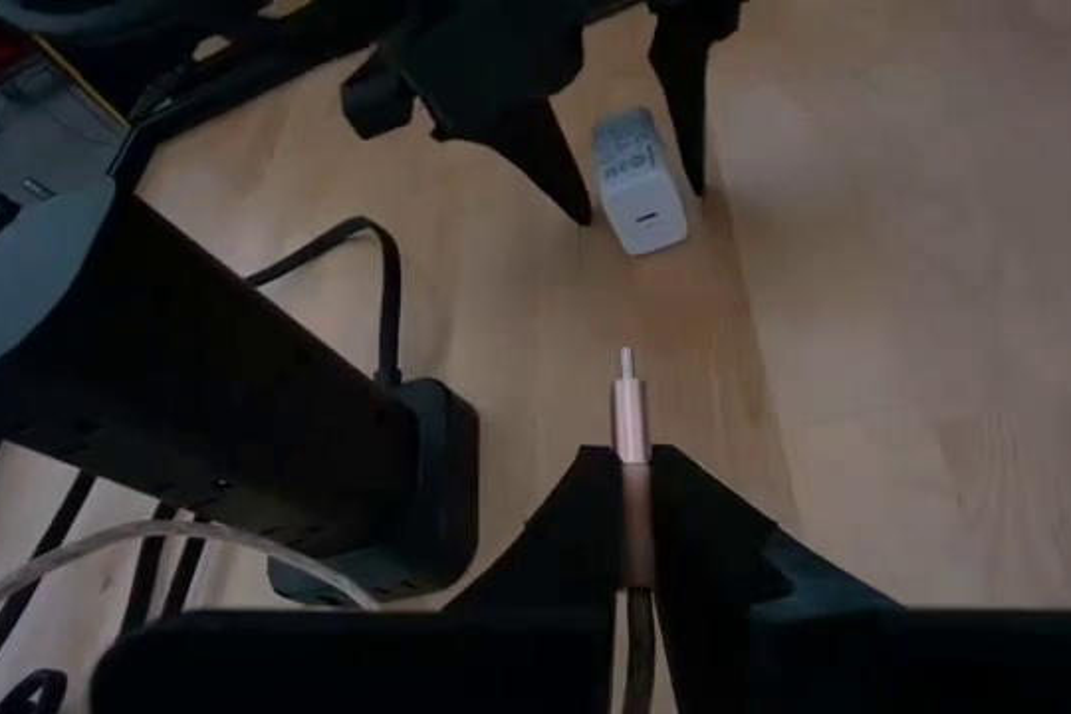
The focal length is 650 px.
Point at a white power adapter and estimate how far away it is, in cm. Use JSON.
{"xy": [635, 181], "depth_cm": 24.3}
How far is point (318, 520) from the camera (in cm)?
20.2
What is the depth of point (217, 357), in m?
0.16
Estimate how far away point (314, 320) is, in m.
0.34
